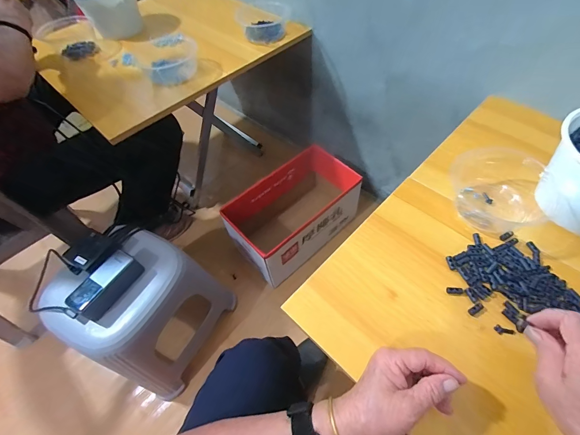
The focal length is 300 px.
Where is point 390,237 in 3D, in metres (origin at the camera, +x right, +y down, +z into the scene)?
(0.142, 0.028, 0.424)

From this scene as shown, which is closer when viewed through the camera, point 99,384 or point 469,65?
point 469,65

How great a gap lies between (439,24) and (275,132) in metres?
0.828

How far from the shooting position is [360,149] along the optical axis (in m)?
0.930

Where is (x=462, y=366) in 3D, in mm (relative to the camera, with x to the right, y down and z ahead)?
(190, 163, 332)

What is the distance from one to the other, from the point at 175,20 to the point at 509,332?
43.58 inches

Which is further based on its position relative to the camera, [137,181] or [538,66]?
[137,181]

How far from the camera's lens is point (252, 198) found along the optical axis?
897 mm

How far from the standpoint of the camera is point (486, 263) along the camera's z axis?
0.383 m

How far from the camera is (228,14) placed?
960 millimetres

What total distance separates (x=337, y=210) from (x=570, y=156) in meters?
0.565

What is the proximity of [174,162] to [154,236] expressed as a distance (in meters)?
0.236

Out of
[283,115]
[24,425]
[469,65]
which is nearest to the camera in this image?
[469,65]

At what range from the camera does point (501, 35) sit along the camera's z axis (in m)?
0.511

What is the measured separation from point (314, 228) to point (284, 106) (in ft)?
2.091

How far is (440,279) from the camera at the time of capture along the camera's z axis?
0.385 m

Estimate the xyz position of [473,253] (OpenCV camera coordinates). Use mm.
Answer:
(244, 47, 395)

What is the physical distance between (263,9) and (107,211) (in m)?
0.861

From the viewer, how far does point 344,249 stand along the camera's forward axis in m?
0.416

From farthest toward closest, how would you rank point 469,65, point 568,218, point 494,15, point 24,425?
point 24,425, point 469,65, point 494,15, point 568,218

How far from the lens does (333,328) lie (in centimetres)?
36.7

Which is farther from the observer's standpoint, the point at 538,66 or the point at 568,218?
the point at 538,66

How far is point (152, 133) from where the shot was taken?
0.720 metres
